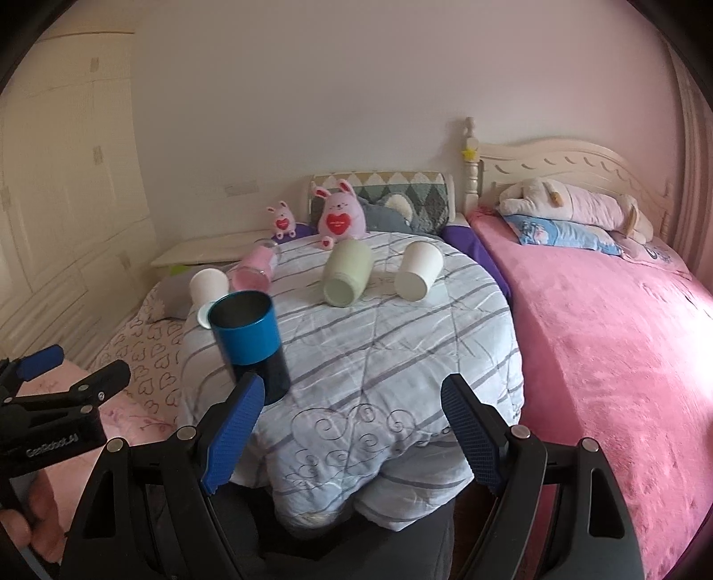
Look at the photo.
Range to the surface at (x=556, y=321) in inches? A rough figure will do. Answer: roughly 22 inches
In this image, which is closer: the surface at (x=575, y=257) or the surface at (x=298, y=486)? Answer: the surface at (x=298, y=486)
How far is the surface at (x=571, y=296) from me, looking through this camera in inches? A rough figure will do. Answer: roughly 24 inches
Measure the surface at (x=575, y=257) to the surface at (x=298, y=486), straight line. Use inches. A rough figure will do. Answer: roughly 47 inches
